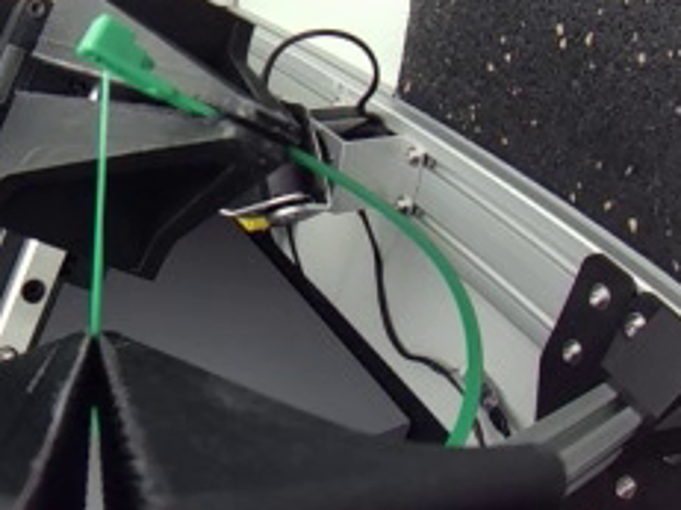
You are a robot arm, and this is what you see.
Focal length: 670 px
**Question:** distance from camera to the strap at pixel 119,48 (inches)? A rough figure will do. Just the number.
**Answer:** 3

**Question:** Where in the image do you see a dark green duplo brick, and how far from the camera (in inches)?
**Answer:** not in the image

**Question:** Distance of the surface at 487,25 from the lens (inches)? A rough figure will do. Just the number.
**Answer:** 17

